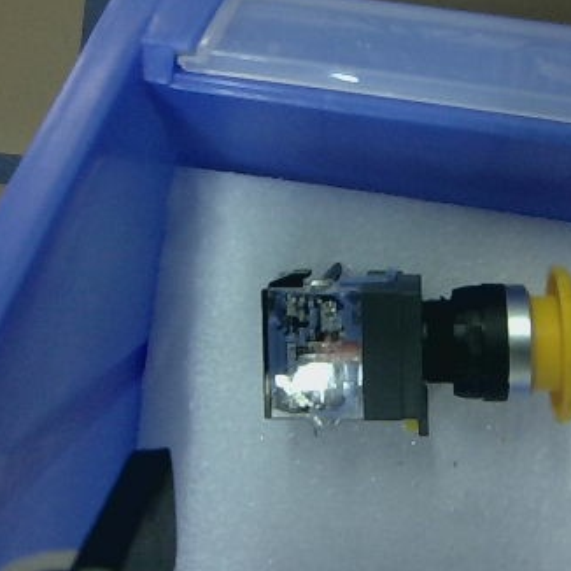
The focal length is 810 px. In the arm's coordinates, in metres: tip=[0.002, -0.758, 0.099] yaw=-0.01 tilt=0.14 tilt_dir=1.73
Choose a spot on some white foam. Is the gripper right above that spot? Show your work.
White foam: at (500, 503)
Where the gripper would land: (388, 422)
Offset right in the picture ≈ 0.031 m
Offset up in the picture ≈ -0.031 m
Picture right, in the arm's axes = (cos(yaw), sin(yaw)) = (cos(-0.01), sin(-0.01)) = (1.000, -0.010)
Picture up, in the arm's axes = (-sin(yaw), cos(yaw)) = (0.010, 1.000)
Move = offset right × picture right + offset up × picture up = 0.031 × (1.000, -0.010) + (-0.031) × (0.010, 1.000) = (0.031, -0.031) m
Goal = tip + move = (0.002, -0.758) + (0.031, -0.031) = (0.033, -0.789) m
Distance to move = √(0.031² + (-0.031)²) = 0.044 m
Lined up (within 0.02 m)? 0.044 ≥ 0.02, so no
